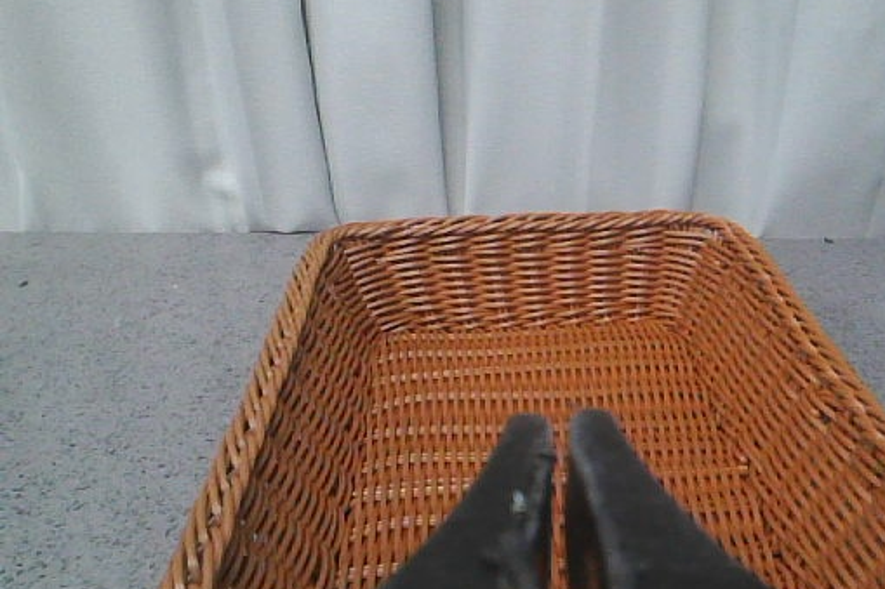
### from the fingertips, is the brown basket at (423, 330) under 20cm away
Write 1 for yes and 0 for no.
0

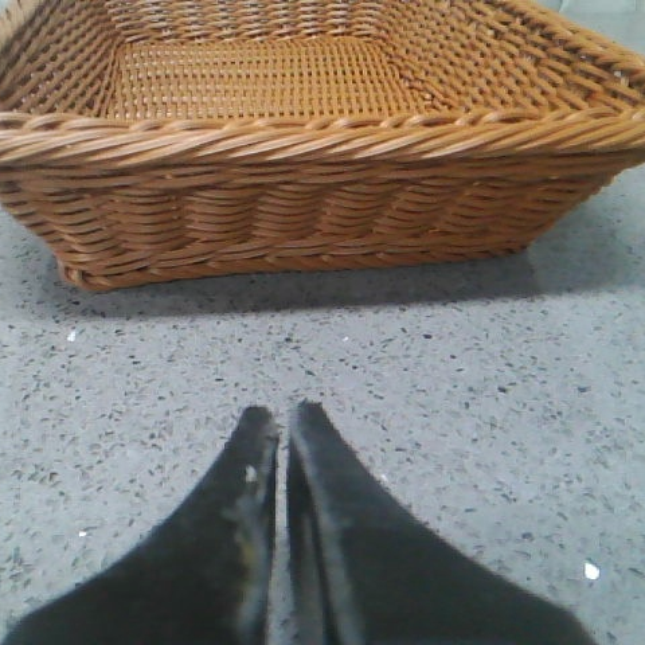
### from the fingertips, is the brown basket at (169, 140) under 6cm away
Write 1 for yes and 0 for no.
0

